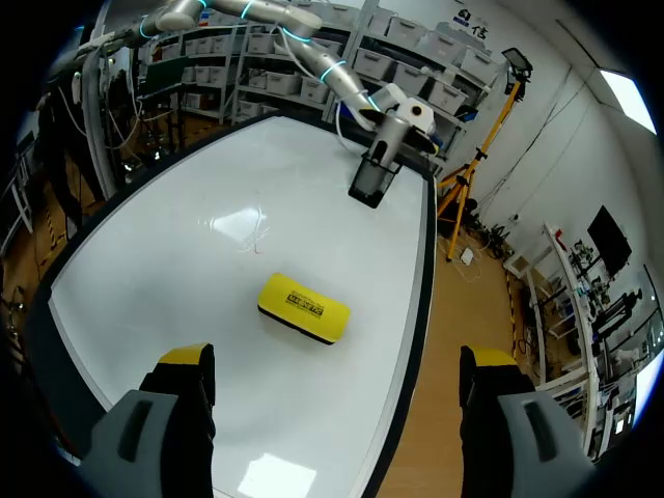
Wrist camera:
[request] camera to the point at [178, 299] distance pls
In mm, please. Leave out the unit.
[reply] 229
[request] depth of the point at [335, 314]
In mm, please. Leave out the unit.
[reply] 258
[request] camera to the point at [476, 312] longer than camera to the point at [196, 112]? Return a boolean.
[reply] false
[request] Need depth of the point at [479, 232] from the camera. In mm, please. Leave out the unit.
[reply] 2184
[request] Which of these is closer to the viewer: the point at [412, 381] or the point at [451, 349]?
[reply] point at [412, 381]
[request] what's the real distance the point at [479, 232] to the point at [451, 349]
In mm, please. Leave out the unit.
[reply] 1614
